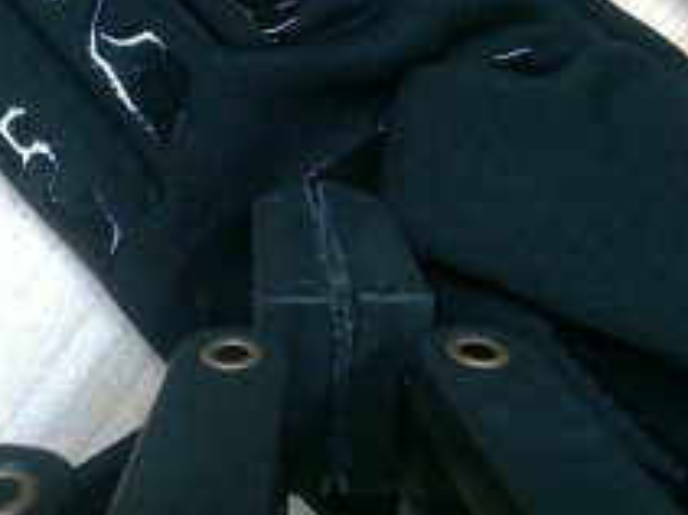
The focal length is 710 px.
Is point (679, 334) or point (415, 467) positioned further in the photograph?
point (679, 334)

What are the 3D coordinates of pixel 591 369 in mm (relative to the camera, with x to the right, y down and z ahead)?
(36, 16, 108)

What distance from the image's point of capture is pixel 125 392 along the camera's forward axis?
105 mm

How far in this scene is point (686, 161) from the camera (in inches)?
4.83

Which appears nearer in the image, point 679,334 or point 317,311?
point 317,311

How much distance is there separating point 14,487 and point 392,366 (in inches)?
1.71

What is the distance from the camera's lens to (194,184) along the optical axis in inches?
4.04

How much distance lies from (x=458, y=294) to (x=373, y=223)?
0.02 meters

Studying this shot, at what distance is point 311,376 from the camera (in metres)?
0.08

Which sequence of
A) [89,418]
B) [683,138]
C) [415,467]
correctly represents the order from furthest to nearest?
[683,138], [89,418], [415,467]

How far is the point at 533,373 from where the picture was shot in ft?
0.24

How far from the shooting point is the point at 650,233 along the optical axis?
11.5cm

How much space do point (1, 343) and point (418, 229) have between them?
0.217 ft

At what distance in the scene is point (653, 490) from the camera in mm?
59

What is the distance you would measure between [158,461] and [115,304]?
1.99 inches

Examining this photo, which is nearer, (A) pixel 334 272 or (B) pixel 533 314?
(A) pixel 334 272

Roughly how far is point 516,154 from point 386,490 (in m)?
0.06

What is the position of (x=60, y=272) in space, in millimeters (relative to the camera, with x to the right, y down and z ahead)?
(-45, 2, 109)

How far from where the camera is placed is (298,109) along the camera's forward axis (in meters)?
0.11

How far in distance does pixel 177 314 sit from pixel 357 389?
1.10 inches

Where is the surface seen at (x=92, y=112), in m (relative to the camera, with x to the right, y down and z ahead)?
(-0.038, -0.022, 0.104)

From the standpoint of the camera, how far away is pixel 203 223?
10.2cm

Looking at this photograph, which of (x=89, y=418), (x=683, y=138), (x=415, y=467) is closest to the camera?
(x=415, y=467)
